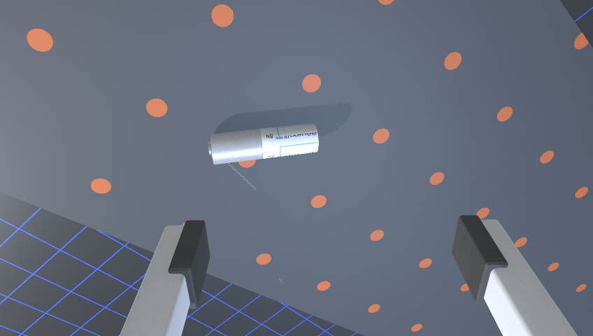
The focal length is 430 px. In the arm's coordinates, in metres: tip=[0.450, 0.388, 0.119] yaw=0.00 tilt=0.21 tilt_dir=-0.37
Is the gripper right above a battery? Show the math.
Battery: pixel (263, 142)
Spot straight below the gripper: (280, 111)
Gap right in the image ~ -0.011 m
Gap up in the image ~ -0.009 m
Image right, in the arm's axes = (cos(yaw), sin(yaw)) = (cos(0.00), sin(0.00)) = (1.000, 0.000)
Image up, in the arm's axes = (-sin(yaw), cos(yaw)) = (0.000, 1.000)
Move = gap right * image right + gap up * image up = -0.011 * (1.000, 0.000) + (-0.009) * (0.000, 1.000) = (-0.011, -0.009) m
Target = tip + move = (0.450, 0.388) + (-0.011, -0.009) = (0.439, 0.379) m
Length of the move = sqrt((-0.011)**2 + (-0.009)**2) = 0.014 m
Lined up (within 0.02 m)? 0.014 < 0.02, so yes
